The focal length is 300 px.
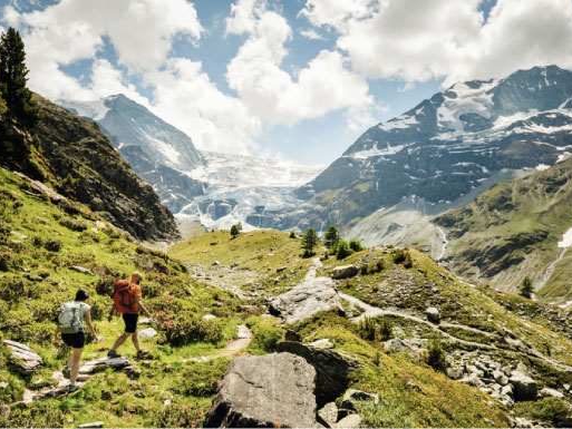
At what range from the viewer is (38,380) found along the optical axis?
11364 millimetres

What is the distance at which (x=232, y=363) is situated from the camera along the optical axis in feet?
43.3

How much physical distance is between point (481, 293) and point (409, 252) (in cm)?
1043

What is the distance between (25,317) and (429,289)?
3443cm

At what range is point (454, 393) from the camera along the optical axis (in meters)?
15.2

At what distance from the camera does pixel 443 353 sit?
67.2 ft

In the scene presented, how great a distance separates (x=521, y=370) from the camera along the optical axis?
72.7ft

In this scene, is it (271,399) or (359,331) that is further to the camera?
(359,331)

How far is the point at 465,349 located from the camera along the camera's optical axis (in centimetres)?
2506

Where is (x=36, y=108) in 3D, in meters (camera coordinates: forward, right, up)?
(56.56, -46.67, 19.76)

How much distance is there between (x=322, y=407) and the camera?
13.2 m

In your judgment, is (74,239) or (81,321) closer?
(81,321)

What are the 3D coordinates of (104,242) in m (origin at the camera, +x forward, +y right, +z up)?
(32.62, -19.60, -3.04)

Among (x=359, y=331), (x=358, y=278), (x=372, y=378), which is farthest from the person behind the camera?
(x=358, y=278)

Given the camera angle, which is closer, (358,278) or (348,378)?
(348,378)

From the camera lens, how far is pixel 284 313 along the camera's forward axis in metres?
27.7

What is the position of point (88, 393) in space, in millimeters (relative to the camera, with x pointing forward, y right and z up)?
(11507, -7512, -6855)

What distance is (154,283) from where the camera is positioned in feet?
85.1

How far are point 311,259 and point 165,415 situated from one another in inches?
2180

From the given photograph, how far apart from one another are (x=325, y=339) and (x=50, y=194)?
36.9 meters

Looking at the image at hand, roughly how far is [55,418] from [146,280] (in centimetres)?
1805

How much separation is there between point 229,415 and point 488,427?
12046 mm

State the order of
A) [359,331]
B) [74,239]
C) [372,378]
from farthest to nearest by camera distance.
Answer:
[74,239] → [359,331] → [372,378]
